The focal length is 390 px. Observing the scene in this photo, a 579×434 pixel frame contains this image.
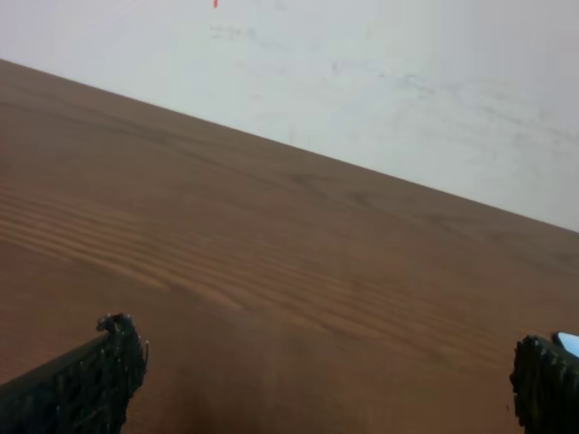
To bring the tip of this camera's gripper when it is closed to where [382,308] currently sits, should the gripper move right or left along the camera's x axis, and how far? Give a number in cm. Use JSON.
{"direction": "right", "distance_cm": 7.8}

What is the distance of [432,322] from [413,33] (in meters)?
0.373

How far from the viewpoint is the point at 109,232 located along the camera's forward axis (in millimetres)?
362

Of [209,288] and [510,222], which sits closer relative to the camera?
[209,288]

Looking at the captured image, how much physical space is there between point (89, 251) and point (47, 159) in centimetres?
15.8

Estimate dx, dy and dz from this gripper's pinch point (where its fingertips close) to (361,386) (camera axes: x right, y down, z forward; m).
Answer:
(0.044, 0.091, 0.189)

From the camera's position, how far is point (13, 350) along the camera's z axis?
0.840 feet

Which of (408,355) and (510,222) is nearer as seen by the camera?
(408,355)

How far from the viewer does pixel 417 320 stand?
0.353 metres

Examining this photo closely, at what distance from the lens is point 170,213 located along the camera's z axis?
0.402 metres

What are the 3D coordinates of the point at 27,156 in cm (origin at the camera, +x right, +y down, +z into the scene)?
(-26.8, -6.3, 42.9)

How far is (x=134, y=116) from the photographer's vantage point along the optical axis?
22.34 inches

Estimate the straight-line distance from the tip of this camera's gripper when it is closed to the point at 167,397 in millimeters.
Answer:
192

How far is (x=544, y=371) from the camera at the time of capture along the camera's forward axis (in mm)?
78

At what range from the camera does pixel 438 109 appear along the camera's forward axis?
542 millimetres

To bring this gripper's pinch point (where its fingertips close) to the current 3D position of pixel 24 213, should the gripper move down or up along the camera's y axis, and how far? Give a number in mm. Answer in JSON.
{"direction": "up", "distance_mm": 37}

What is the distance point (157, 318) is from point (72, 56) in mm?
479

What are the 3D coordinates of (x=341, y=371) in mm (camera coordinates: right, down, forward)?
(40, 116, 290)

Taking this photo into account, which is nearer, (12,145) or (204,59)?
(12,145)

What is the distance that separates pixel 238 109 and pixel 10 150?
282 mm

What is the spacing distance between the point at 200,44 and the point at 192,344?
0.430m

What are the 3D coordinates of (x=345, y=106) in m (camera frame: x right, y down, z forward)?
(0.083, -0.160, 0.564)

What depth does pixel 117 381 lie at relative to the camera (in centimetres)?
9.3

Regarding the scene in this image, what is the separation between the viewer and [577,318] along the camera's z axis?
411mm

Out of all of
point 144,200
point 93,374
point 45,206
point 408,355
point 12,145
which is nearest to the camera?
point 93,374

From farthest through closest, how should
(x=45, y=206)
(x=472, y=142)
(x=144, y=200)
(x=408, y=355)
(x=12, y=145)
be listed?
1. (x=472, y=142)
2. (x=12, y=145)
3. (x=144, y=200)
4. (x=45, y=206)
5. (x=408, y=355)

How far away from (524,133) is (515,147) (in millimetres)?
23
